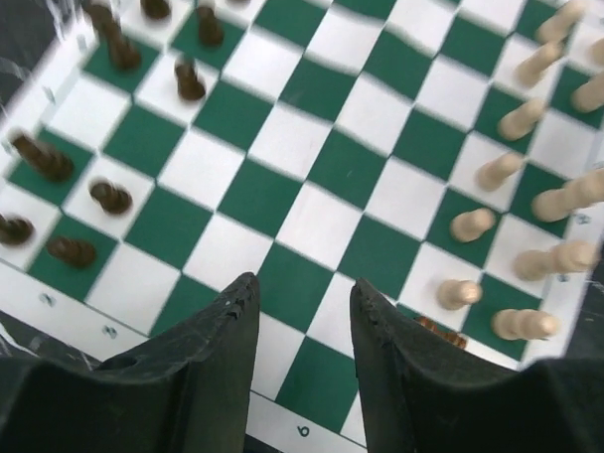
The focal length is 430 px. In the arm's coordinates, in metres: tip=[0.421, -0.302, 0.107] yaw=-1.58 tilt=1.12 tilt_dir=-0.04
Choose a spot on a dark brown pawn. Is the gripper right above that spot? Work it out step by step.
Dark brown pawn: at (74, 251)
Going straight down, the gripper lands at: (296, 303)
Error right in the image ≈ -0.110 m
Error up in the image ≈ 0.023 m
Image right, in the arm's axes = (cos(yaw), sin(yaw)) = (cos(-1.58), sin(-1.58)) = (-0.009, -1.000)
Image up, in the arm's axes = (-sin(yaw), cos(yaw)) = (1.000, -0.009)
Move = error right × image right + error up × image up = -0.110 × (-0.009, -1.000) + 0.023 × (1.000, -0.009) = (0.024, 0.110) m
New position = tip + move = (0.421, -0.302) + (0.024, 0.110) = (0.445, -0.192) m
Distance to move = √(0.024² + 0.110²) = 0.113 m
Lined up (within 0.02 m)? 0.113 ≥ 0.02, so no
